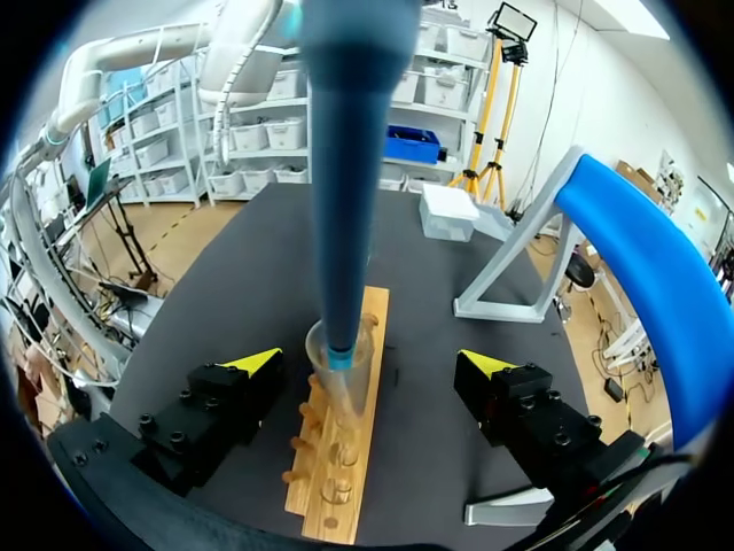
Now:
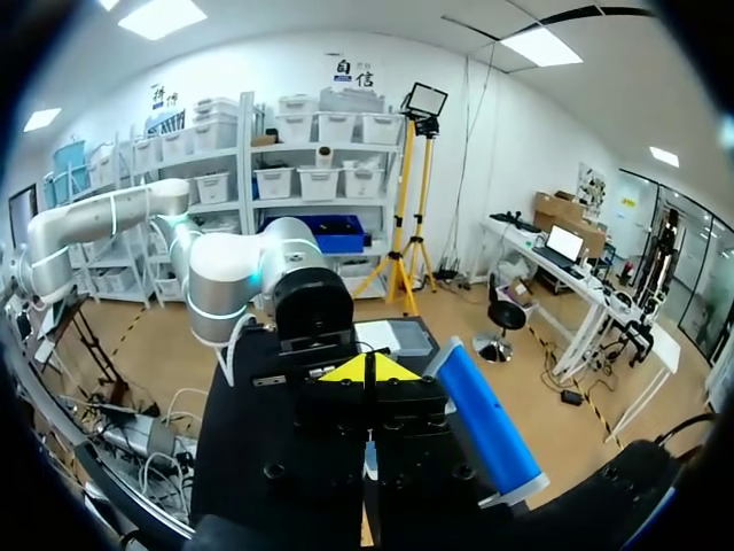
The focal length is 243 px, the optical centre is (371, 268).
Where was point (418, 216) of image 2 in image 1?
[499, 141]
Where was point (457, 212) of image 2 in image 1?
[538, 154]
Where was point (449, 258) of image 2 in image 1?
[522, 201]
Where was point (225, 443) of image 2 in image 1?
[200, 295]
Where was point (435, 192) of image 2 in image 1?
[518, 126]
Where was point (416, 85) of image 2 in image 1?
[504, 5]
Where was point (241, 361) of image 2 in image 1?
[267, 210]
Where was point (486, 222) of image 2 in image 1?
hidden
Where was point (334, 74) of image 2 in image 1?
out of view
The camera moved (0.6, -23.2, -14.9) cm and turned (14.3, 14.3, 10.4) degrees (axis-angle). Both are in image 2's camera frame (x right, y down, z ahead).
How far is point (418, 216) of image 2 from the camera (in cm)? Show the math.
Match in image 1: (499, 141)
Lens distortion: too large to triangulate
Depth ≈ 199.3 cm
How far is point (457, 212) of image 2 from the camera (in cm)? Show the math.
Match in image 1: (538, 154)
Lens distortion: too large to triangulate
Depth ≈ 249.9 cm
